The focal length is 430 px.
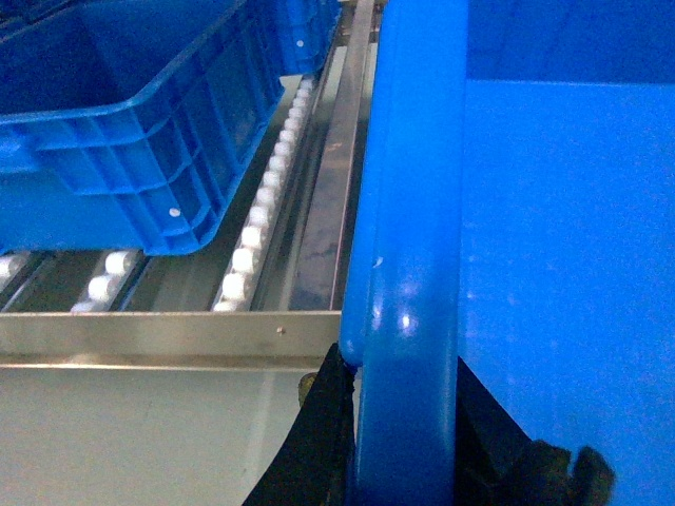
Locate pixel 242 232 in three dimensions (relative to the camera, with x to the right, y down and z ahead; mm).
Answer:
(-116, -33, 469)

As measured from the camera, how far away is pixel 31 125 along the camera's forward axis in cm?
33.1

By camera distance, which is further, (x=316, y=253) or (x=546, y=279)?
(x=316, y=253)

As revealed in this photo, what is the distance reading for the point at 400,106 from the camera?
82mm

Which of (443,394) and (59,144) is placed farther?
(59,144)

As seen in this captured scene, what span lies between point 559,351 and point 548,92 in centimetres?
17.2

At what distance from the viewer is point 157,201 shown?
399 millimetres

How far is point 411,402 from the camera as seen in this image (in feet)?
0.223

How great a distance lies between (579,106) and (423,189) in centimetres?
25.7

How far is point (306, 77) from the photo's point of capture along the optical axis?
0.716 meters

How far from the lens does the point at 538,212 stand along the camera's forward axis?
24.5cm

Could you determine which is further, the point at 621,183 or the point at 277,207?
the point at 277,207

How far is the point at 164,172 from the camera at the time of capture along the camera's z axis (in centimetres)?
37.9

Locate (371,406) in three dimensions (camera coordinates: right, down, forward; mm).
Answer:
(4, 23, 69)

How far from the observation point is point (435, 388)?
0.068 meters

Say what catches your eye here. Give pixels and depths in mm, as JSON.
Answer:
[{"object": "roller track", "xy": [258, 216], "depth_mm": 488}]

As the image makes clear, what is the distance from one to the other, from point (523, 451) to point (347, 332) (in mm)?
34

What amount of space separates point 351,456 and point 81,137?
0.372m
